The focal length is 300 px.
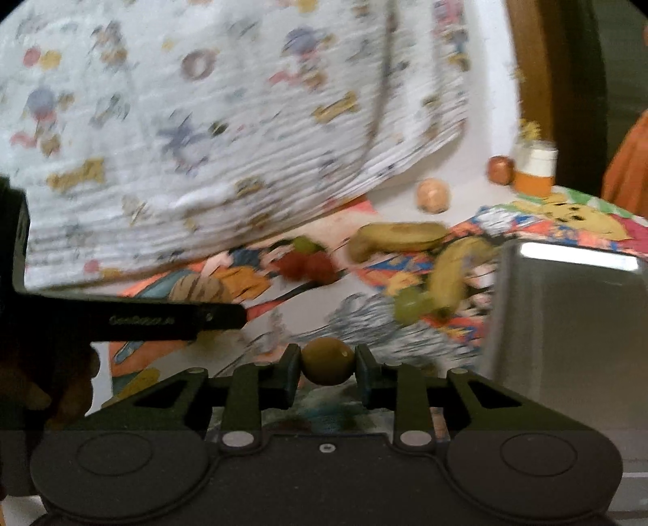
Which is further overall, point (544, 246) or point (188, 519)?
point (544, 246)

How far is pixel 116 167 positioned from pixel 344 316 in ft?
0.892

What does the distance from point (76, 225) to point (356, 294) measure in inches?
12.09

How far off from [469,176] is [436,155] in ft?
0.380

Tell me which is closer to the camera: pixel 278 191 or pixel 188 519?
pixel 188 519

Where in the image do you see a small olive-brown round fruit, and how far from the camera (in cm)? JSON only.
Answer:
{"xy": [327, 361], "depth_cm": 12.5}

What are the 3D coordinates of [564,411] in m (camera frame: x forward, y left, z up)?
(0.130, -0.146, -0.082)

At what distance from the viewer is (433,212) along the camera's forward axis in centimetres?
42.0

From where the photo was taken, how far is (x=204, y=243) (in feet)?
1.068

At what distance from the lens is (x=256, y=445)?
0.175 ft

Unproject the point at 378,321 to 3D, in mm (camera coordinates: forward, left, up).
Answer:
(233, -40, -34)

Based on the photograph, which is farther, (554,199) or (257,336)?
(554,199)

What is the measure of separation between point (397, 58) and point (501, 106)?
30.8 centimetres

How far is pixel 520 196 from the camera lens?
1.498 feet

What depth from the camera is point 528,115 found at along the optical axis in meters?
0.446

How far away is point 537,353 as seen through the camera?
0.575 ft

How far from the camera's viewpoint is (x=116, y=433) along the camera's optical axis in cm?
4.7

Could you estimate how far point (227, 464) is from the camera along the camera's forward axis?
47 millimetres
